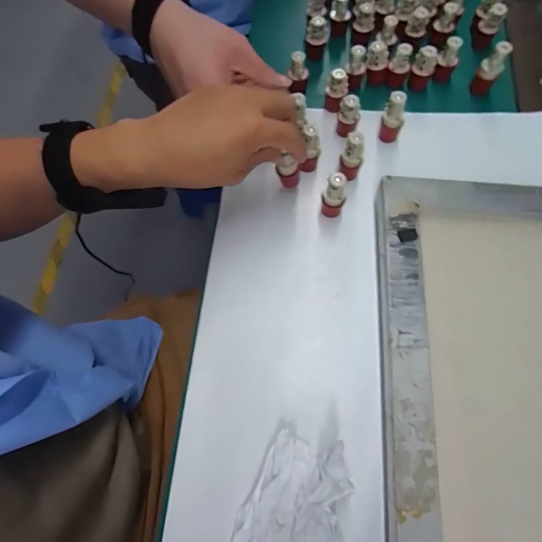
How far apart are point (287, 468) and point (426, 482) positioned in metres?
0.096

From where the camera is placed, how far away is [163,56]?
0.357 m

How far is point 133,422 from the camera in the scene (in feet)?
1.430

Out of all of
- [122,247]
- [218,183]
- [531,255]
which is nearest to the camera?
[218,183]

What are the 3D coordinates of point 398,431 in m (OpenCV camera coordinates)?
(0.092, 0.116, 0.264)

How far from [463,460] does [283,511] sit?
17.3cm

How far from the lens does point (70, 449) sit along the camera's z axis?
31.6cm

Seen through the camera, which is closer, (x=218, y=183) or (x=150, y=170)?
(x=150, y=170)

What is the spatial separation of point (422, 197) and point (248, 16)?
43.3 cm

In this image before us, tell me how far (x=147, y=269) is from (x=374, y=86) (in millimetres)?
927

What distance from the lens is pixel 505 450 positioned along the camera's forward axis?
317 millimetres

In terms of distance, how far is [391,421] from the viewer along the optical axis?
10.55 inches

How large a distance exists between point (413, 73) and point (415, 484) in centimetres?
39.6

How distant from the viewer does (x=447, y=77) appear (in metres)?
0.412

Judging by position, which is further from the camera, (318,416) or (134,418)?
(134,418)

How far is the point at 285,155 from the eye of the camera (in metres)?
0.322

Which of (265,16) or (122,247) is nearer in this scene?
(265,16)

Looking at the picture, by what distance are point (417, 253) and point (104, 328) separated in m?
0.394

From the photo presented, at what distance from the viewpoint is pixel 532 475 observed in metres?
0.302

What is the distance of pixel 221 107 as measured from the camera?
0.833 ft

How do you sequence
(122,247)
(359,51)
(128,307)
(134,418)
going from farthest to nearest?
(122,247)
(128,307)
(134,418)
(359,51)

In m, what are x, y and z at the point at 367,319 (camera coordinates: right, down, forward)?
(0.084, 0.043, 0.323)

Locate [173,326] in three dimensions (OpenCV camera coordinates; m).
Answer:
(-0.142, 0.081, 0.533)
